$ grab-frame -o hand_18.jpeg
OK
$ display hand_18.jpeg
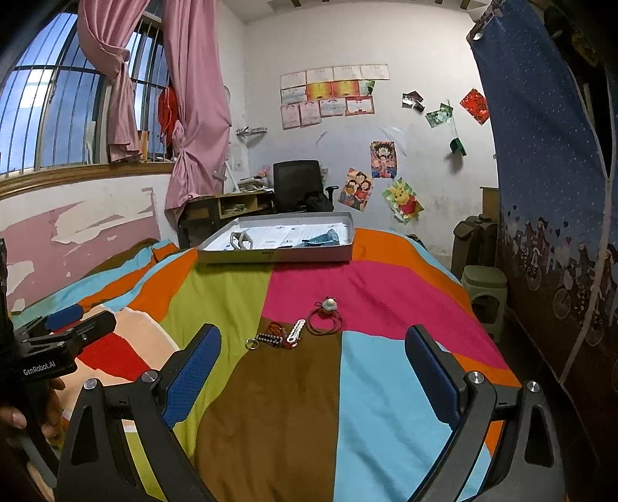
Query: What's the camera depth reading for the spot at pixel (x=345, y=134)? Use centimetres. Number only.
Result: 206.3
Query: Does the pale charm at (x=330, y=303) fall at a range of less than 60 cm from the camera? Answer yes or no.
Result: yes
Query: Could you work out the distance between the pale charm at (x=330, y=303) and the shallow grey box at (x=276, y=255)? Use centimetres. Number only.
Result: 15.3
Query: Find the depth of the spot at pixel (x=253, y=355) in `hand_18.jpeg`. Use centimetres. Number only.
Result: 31.9
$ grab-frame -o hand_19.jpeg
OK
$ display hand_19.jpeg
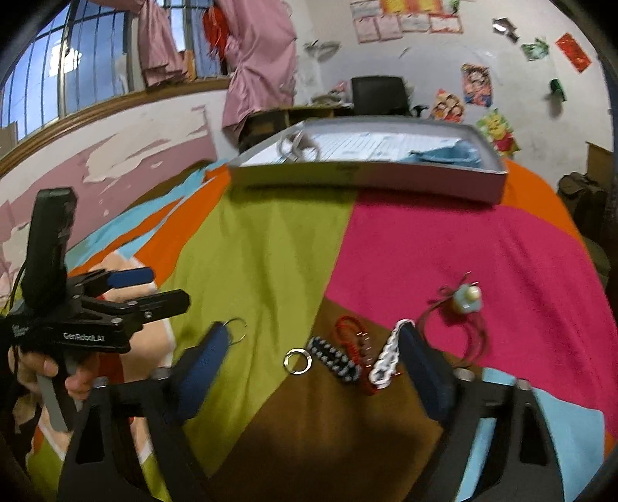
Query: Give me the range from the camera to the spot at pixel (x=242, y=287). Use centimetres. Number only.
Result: 23.8
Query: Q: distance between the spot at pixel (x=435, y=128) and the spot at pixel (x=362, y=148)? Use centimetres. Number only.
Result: 16.4
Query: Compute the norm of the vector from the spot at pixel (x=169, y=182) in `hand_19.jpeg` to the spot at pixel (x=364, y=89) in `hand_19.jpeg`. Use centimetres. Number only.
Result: 157.4
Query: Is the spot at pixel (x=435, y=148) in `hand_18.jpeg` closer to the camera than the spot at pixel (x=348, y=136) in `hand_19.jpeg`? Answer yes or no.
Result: no
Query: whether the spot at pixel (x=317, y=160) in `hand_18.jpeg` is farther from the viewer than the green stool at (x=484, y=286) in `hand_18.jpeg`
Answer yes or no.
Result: yes
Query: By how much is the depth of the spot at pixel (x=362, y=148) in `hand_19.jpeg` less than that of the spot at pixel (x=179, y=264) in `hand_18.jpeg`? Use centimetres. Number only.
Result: 23.5
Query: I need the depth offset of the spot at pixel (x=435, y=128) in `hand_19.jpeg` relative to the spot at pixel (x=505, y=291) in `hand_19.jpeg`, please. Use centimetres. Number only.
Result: 19.4
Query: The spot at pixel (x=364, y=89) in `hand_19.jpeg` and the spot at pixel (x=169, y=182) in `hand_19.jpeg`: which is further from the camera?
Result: spot at pixel (x=364, y=89) in `hand_19.jpeg`
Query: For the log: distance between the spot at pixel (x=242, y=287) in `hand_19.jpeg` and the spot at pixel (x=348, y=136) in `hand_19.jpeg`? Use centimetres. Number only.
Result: 33.0
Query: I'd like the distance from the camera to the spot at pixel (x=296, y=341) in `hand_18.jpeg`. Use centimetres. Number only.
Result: 34.0
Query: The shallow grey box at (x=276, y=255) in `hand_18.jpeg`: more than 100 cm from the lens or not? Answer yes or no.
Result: no
